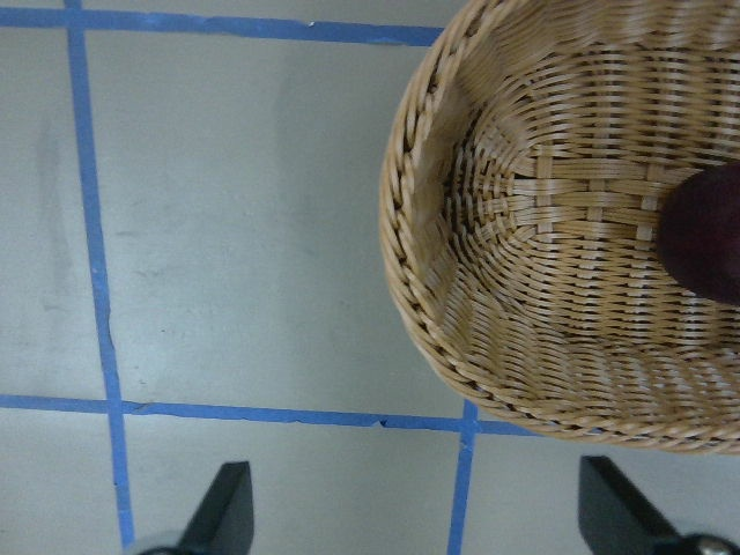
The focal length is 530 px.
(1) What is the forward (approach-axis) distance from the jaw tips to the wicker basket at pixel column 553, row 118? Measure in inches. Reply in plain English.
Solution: The forward offset of the wicker basket at pixel column 553, row 118 from the gripper's fingertips along the tool axis is 5.6 inches.
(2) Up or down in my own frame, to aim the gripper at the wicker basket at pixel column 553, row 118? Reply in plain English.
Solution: For pointing at the wicker basket at pixel column 553, row 118, the required vertical shift in the end effector's frame is up.
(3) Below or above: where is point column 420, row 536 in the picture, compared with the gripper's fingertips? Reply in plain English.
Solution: Point column 420, row 536 appears below the gripper's fingertips in the picture.
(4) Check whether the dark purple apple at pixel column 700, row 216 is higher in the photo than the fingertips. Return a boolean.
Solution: True.
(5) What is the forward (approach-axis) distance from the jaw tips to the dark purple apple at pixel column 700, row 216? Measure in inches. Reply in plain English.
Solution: The forward offset of the dark purple apple at pixel column 700, row 216 from the gripper's fingertips along the tool axis is 4.2 inches.
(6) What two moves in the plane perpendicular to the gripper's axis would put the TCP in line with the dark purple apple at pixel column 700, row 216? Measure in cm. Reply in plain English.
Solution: To center the dark purple apple at pixel column 700, row 216 on the tool axis, the gripper moves 14.7 centimeters to the right and 7.9 centimeters up.
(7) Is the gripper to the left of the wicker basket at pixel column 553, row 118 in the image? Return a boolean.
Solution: True
